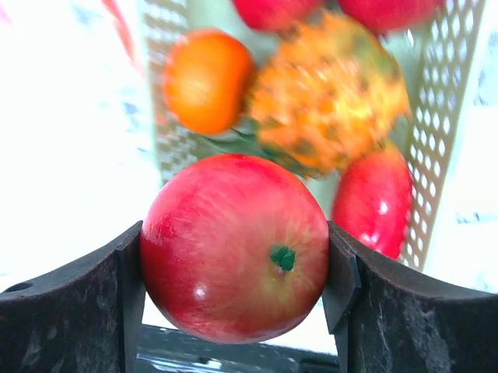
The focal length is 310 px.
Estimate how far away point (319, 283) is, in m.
0.074
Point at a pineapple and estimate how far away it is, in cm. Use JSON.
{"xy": [327, 101], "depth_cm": 17.5}
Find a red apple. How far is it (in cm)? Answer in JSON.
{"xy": [226, 233], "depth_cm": 9.7}
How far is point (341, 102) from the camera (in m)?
0.174
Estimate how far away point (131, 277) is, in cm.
8.1
